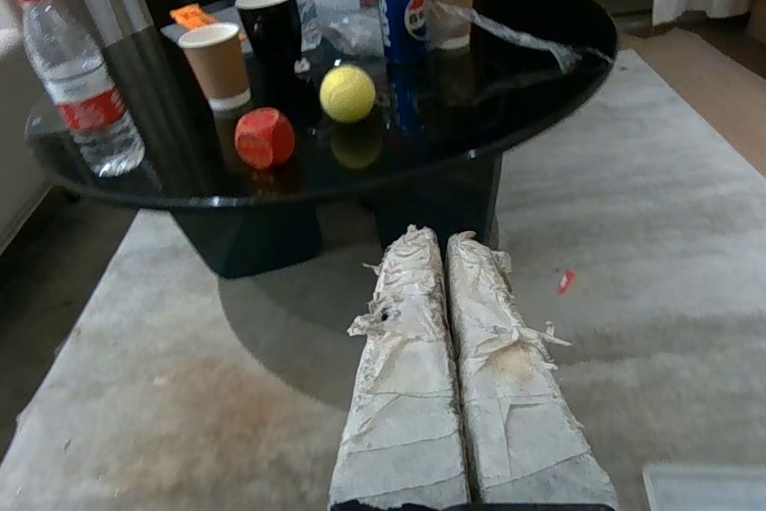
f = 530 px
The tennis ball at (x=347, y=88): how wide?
6.7 centimetres
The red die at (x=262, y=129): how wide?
6.8 centimetres
